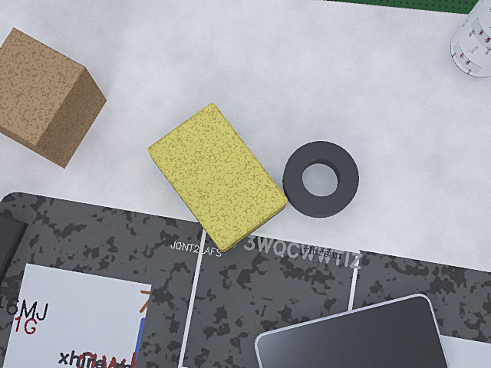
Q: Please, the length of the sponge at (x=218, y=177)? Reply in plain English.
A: Best guess, 4 in.
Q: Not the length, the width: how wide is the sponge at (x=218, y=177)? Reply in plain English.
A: Probably around 3 in.
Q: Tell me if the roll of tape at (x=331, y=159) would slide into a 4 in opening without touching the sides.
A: Yes
